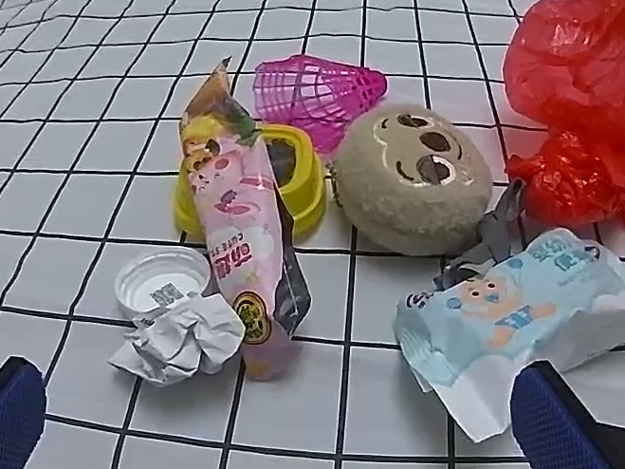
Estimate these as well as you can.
Could you tell me the width of the pink snack wrapper?
a: 1.7 centimeters
b: 1.0 centimeters
c: 3.1 centimeters
d: 5.6 centimeters
c
which is nearer, the pink snack wrapper or the blue wipes packet
a: the pink snack wrapper
b: the blue wipes packet
b
